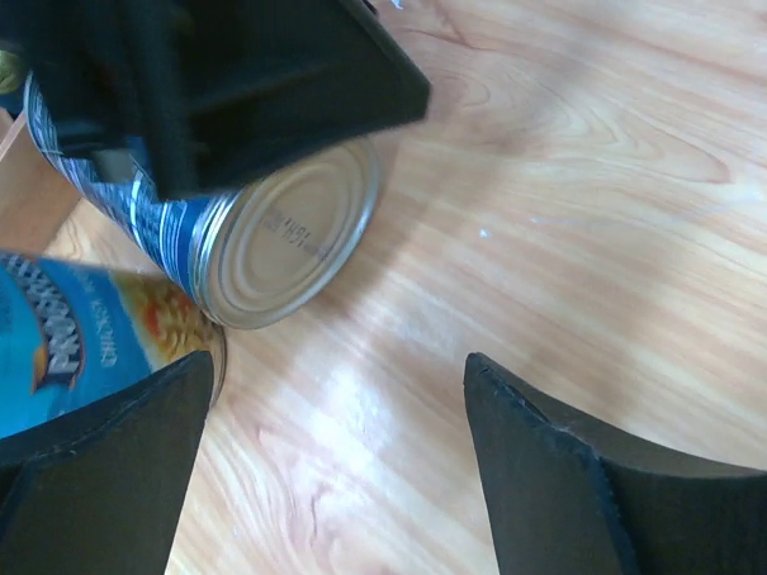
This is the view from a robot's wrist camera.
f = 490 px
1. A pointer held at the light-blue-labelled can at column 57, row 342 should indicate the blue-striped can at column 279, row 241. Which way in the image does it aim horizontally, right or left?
right
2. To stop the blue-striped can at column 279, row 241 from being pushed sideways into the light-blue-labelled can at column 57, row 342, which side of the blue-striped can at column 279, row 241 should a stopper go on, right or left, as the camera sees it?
left
